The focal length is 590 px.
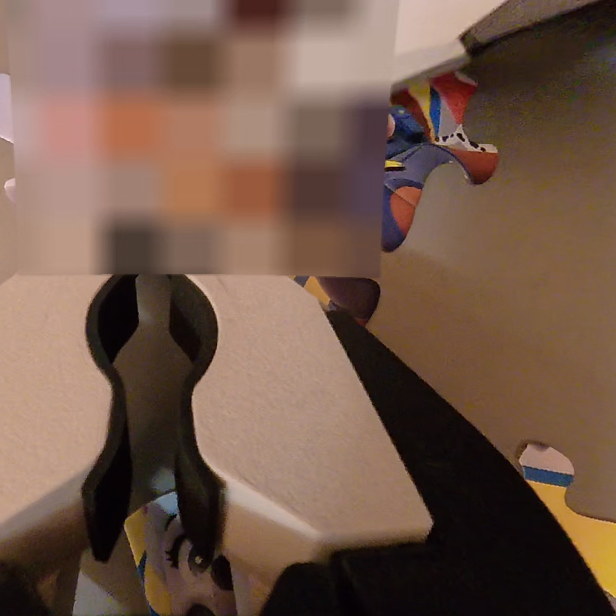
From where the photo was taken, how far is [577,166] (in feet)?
0.618

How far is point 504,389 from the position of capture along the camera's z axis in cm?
17.0

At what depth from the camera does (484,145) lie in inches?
7.09

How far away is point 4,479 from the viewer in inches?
2.54
